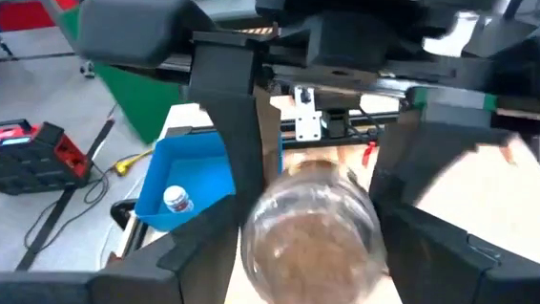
In terms of distance to the camera, between the pale-lidded jar @ (176, 200) and point (36, 267) the larger belongs to point (36, 267).
The straight-line distance between point (3, 2) and the cork-end shoulder @ (258, 250) is 3428 millimetres.
The estimated depth of the cork-end shoulder @ (258, 250) from the camera is 86 millimetres.
A straight line from the pale-lidded jar @ (176, 200) to point (443, 256) would be 516 millimetres long.
By my estimate, point (251, 132) is 114 millimetres from the camera.
